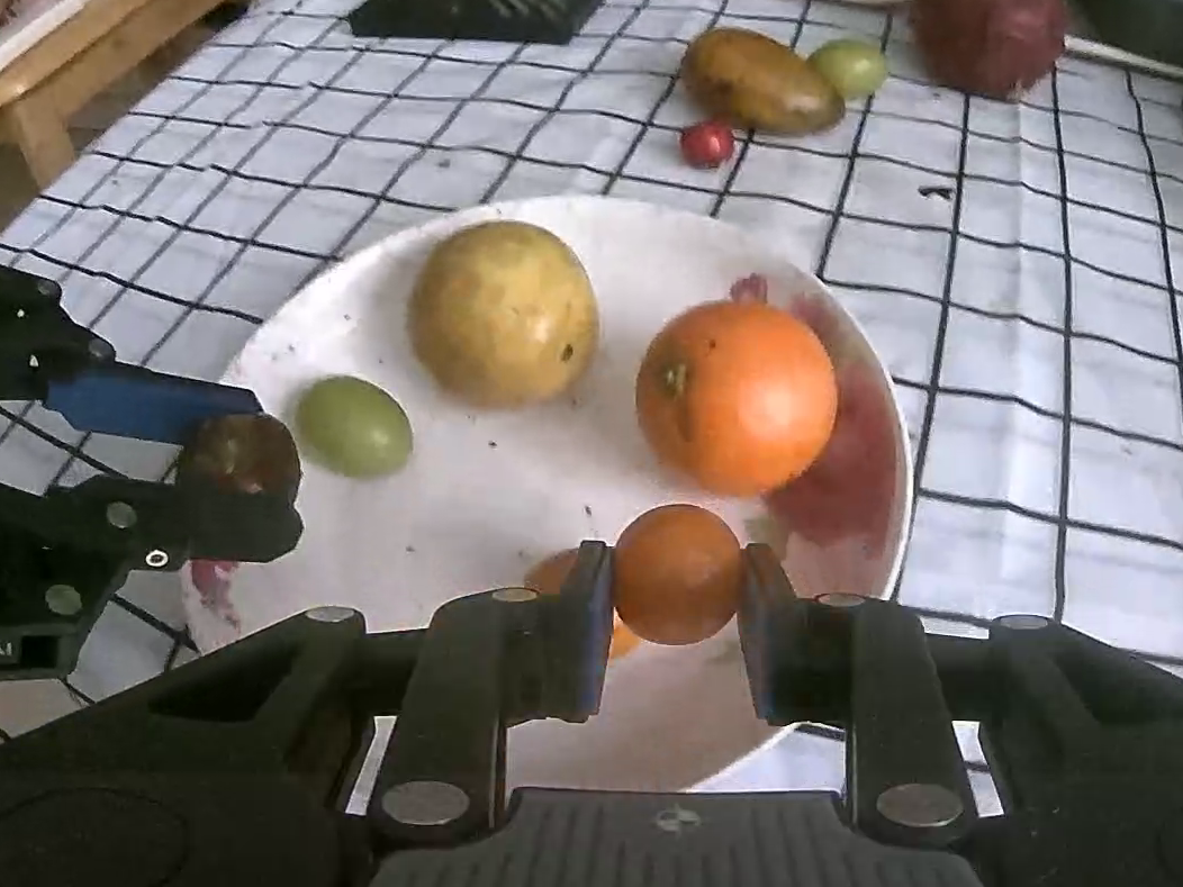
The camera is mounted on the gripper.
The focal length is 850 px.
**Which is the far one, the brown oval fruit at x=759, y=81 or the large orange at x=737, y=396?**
The brown oval fruit

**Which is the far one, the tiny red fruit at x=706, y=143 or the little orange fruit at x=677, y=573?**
The tiny red fruit

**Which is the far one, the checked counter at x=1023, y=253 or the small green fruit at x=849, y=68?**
The small green fruit

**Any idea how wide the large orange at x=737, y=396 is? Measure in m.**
0.051 m

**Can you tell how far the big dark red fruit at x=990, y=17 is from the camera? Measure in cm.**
34.0 cm

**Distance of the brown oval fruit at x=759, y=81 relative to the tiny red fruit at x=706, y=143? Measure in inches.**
1.4 in

